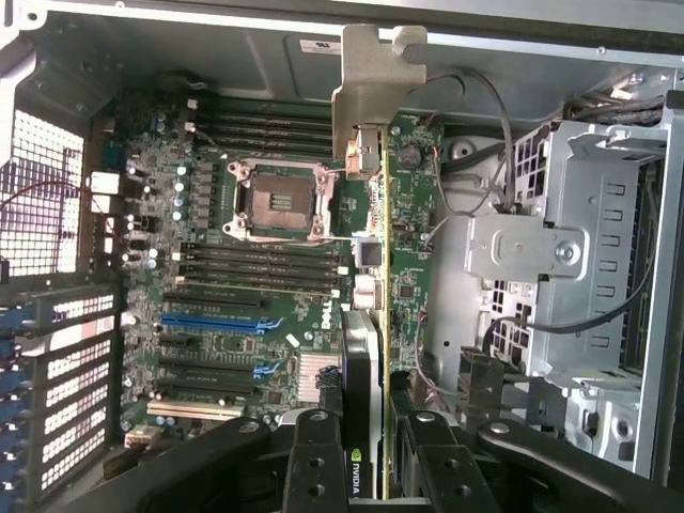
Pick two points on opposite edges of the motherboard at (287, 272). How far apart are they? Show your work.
Real size ≈ 28.6 cm
Edges: (121, 266), (428, 278)
Size in the image = √((428 - 121)² + (278 - 266)²) = 307 px
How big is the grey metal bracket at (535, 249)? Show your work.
Real size ≈ 8.7 cm
Edges: (467, 244), (582, 253)
Size in the image = √((582 - 467)² + (253 - 244)²) = 115 px
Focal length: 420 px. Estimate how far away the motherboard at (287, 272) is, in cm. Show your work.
Distance from the camera = focal length × real size / size in the image = 420 × 28.6 / 307 = 39.1 cm
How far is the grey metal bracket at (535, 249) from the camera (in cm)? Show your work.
Distance from the camera = focal length × real size / size in the image = 420 × 8.7 / 115 = 31.8 cm
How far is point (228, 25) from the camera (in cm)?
23.9
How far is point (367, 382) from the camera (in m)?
0.131
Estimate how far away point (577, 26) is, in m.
0.246
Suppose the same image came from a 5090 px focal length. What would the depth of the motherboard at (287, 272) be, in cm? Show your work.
Distance from the camera = focal length × real size / size in the image = 5090 × 28.6 / 307 = 474.2 cm
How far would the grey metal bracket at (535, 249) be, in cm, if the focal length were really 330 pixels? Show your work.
Distance from the camera = focal length × real size / size in the image = 330 × 8.7 / 115 = 25.0 cm
